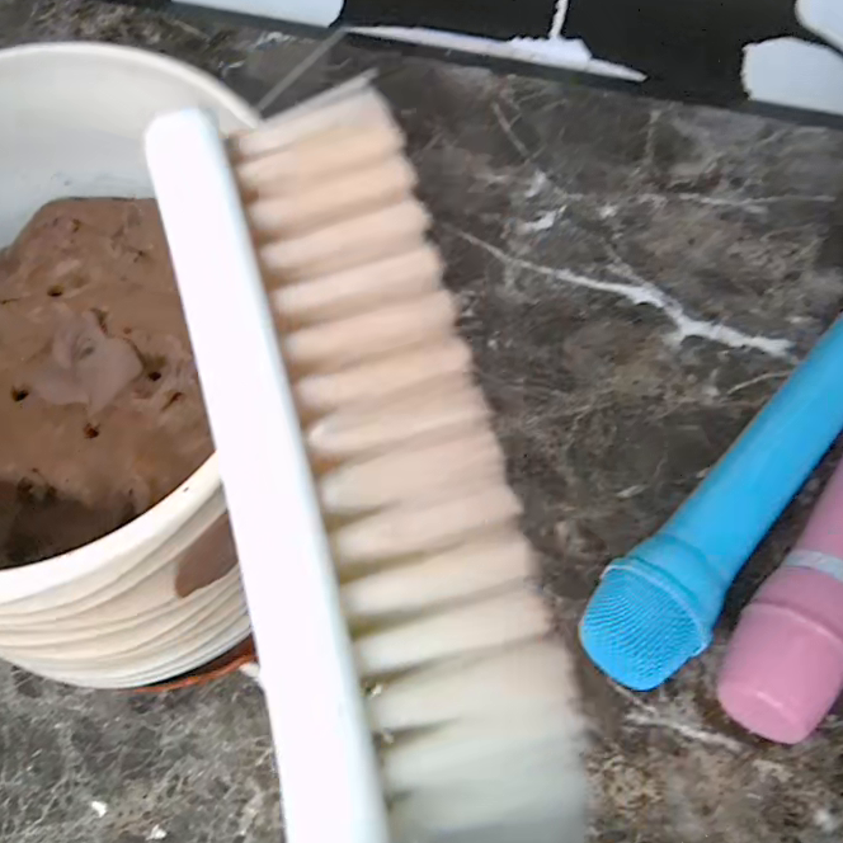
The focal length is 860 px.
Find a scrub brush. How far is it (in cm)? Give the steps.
Pixel: (420, 683)
Endpoints: (251, 613), (533, 568)
Apparent span = √((533 - 251)² + (613 - 568)²) = 286 px
Actual span ≈ 2.9 cm
Depth = focal length × actual span / apparent span = 860 × 2.9 / 286 = 8.7 cm
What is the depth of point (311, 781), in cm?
8.0
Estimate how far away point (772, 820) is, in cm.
36.0
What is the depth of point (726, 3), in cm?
49.3
